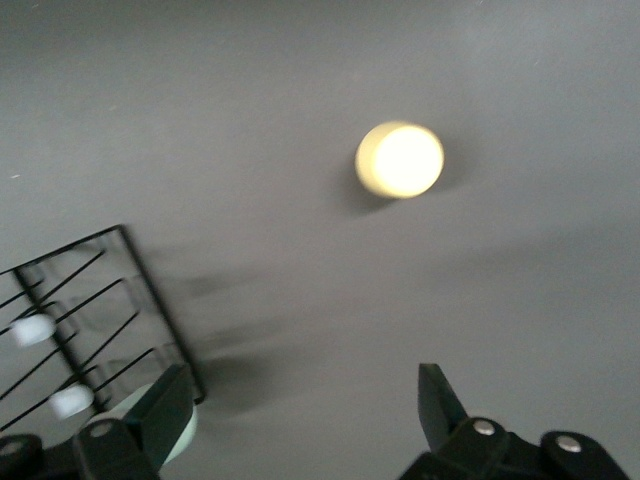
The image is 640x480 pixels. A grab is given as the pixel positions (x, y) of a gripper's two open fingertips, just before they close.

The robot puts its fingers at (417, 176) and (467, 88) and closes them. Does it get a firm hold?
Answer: No

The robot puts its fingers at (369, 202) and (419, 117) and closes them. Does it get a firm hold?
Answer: Yes

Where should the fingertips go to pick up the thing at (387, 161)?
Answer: [[386, 207], [406, 115]]

